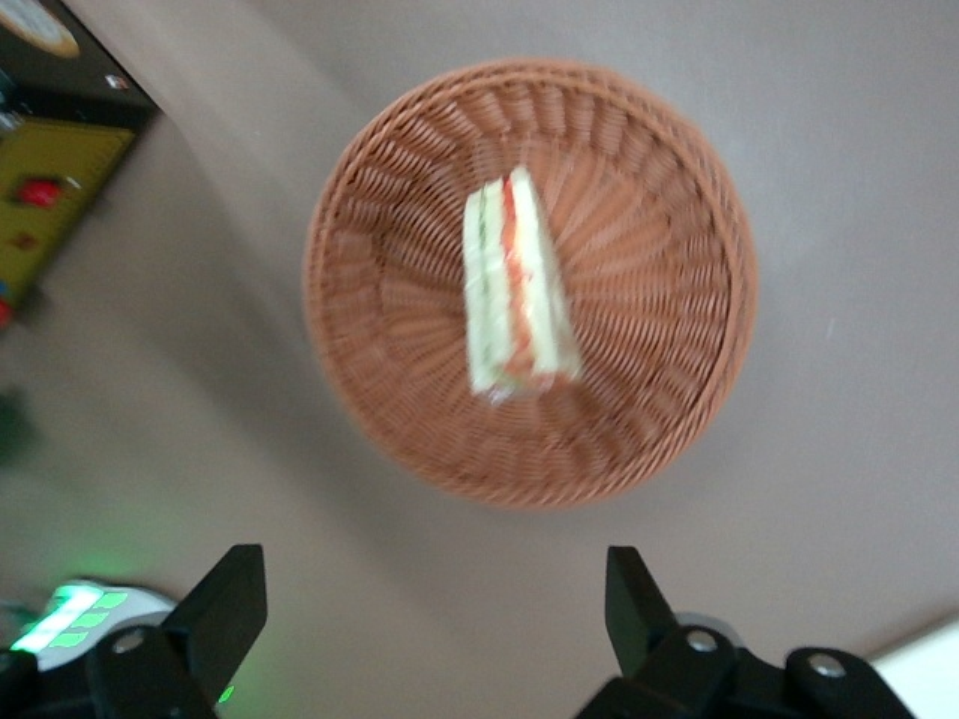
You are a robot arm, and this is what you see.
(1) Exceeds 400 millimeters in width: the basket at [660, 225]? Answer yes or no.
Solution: no
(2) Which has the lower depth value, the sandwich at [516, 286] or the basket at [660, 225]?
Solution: the sandwich
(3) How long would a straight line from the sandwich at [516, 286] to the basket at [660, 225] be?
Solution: about 4.8 inches
